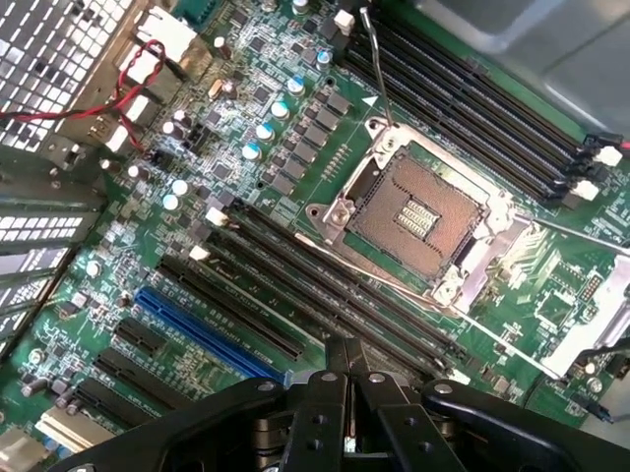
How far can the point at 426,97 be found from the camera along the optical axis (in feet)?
0.664

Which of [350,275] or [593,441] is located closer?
[593,441]

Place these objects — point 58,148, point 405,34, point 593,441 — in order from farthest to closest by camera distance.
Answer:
1. point 405,34
2. point 58,148
3. point 593,441

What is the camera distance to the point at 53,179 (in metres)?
0.187

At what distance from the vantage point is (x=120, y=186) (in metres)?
0.209

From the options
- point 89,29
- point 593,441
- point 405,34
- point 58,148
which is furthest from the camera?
point 405,34

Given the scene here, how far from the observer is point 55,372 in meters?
0.213

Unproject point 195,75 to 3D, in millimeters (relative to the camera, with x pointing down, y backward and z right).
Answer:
(-86, -199, -62)

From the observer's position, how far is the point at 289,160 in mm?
201

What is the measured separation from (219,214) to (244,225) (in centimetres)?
1.8

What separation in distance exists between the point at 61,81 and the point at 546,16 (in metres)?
0.204

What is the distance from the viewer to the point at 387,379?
11.4cm

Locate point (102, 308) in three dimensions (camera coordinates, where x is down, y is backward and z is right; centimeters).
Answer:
(3.7, -21.1, -11.6)

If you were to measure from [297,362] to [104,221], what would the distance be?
5.13 inches

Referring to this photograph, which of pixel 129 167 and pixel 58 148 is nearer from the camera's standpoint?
pixel 58 148

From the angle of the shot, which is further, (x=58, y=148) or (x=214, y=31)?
(x=214, y=31)

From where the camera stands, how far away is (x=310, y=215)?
0.206 metres

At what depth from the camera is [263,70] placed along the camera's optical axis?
205mm

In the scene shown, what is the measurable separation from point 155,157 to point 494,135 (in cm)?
17.5

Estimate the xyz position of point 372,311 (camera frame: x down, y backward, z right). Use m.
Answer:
(0.038, -0.209, 0.031)

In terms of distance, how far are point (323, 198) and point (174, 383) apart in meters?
0.131

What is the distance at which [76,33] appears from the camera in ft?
0.496

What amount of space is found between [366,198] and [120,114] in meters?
0.132
